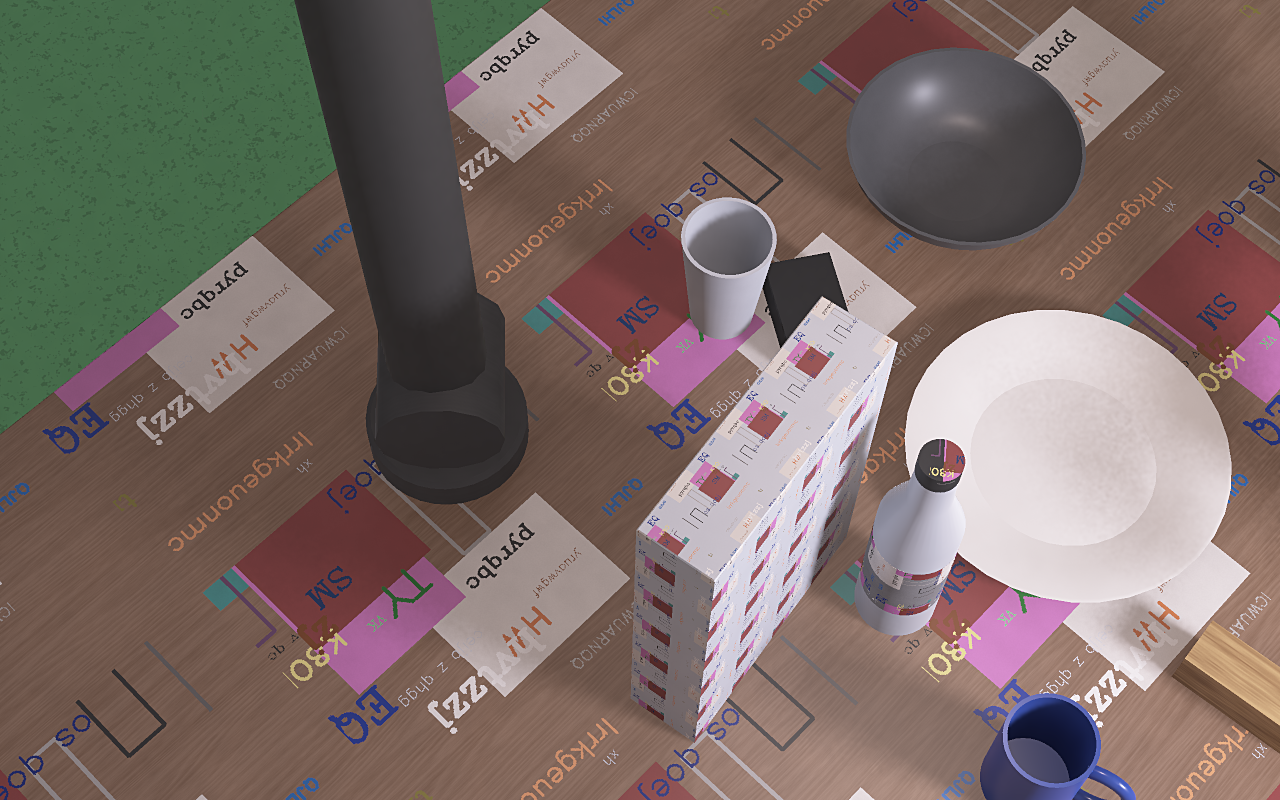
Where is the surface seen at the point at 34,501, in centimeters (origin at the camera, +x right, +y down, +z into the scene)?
(-45.4, 7.6, 149.1)

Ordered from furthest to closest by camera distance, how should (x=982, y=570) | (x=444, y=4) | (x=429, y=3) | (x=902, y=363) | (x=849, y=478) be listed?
(x=444, y=4), (x=902, y=363), (x=982, y=570), (x=849, y=478), (x=429, y=3)

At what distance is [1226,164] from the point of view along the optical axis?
165.0cm

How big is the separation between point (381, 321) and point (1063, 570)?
21.04 inches

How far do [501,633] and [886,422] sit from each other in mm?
339

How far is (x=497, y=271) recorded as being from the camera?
5.220 ft

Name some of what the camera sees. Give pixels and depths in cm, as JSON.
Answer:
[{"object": "box", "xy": [754, 517], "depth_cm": 116.7}, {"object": "cup", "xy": [726, 251], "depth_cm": 154.6}]

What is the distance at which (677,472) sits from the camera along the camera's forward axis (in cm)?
151.1

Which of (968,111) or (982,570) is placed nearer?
(982,570)

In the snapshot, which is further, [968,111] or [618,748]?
[968,111]

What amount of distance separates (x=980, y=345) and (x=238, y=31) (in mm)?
1476

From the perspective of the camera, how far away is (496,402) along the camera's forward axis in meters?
1.41

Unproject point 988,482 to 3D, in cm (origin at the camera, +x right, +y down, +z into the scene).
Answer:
(26.4, 6.2, 150.6)

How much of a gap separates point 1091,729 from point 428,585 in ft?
1.59

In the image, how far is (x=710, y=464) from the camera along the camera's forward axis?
3.881ft

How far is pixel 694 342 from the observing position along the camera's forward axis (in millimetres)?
1564

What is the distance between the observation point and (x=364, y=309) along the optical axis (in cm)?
157.3

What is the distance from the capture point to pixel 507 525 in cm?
148.8
